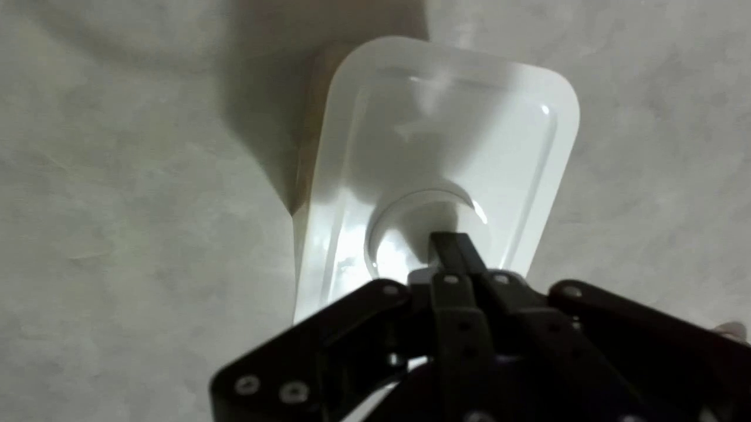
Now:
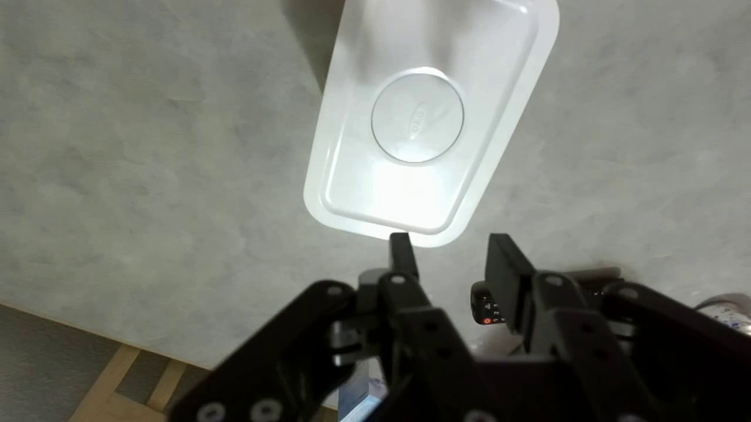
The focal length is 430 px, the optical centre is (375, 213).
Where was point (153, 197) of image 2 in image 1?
[69, 373]
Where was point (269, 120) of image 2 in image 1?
[196, 257]
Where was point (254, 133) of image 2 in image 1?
[181, 275]
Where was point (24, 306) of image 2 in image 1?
out of view
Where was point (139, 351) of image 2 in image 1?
out of view
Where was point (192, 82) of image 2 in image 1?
[95, 235]
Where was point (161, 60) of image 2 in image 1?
[52, 218]
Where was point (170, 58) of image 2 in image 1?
[63, 214]
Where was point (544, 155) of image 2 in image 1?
hidden
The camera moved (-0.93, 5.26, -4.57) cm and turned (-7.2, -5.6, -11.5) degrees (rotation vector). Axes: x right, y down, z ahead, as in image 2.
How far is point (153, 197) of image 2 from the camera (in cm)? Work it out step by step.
In image 1: (69, 373)
Lens distortion: small
With the camera's turn undone = (69, 373) rotated by (7.2, 5.6, 11.5) degrees = (118, 253)
Shift in y = 253 - 197 = 56 px
Pixels from centre = 253 - 213 = 40 px
Depth = (focal length * move down - pixels from centre * move ahead) / shift = (430 * 5.26 - 40 * (-4.57)) / 56 = (2261.8 - (-182.8)) / 56 = 2444.6 / 56 = 43.7 cm
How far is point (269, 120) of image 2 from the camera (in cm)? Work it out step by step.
In image 1: (196, 257)
Lens distortion: small
With the camera's turn undone = (196, 257) rotated by (7.2, 5.6, 11.5) degrees = (244, 171)
Shift in y = 171 - 120 = 51 px
Pixels from centre = 171 - 213 = -42 px
Depth = (focal length * move down - pixels from centre * move ahead) / shift = (430 * 5.26 - (-42) * (-4.57)) / 51 = (2261.8 - 191.94) / 51 = 2069.86 / 51 = 40.6 cm
